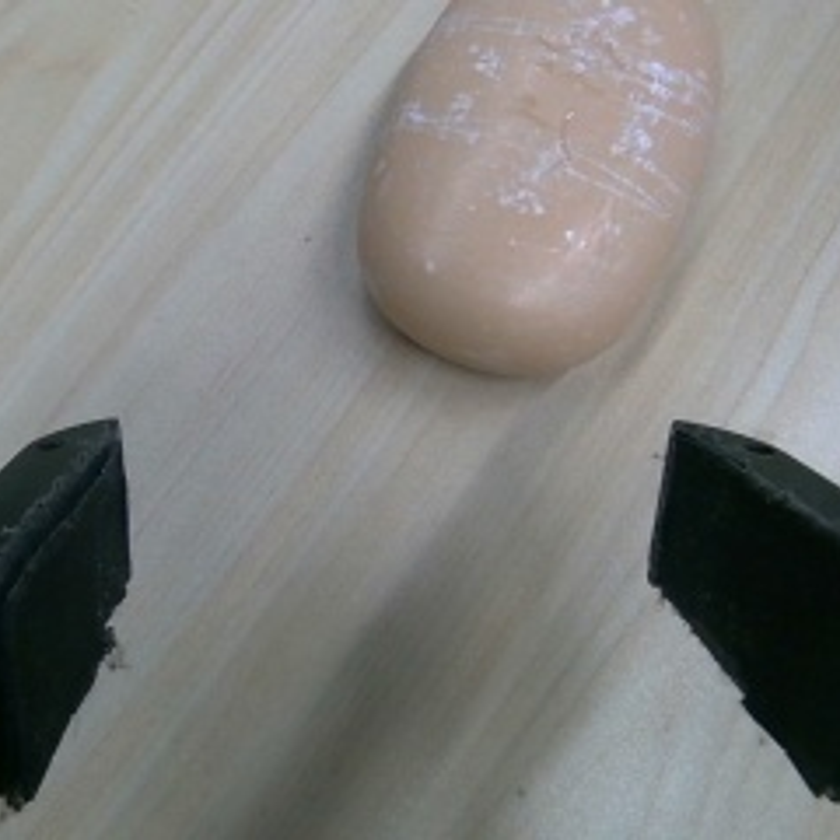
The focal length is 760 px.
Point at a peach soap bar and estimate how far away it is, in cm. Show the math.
Location: (554, 99)
Edge pixels: (383, 128), (683, 211)
Apparent size = sqrt((683 - 383)^2 + (211 - 128)^2) = 311 px
Actual size: about 5.5 cm
Depth = focal length * actual size / apparent size = 760 * 5.5 / 311 = 13.4 cm
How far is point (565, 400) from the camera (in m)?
0.147
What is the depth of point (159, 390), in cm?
15.1
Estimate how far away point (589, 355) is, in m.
0.134
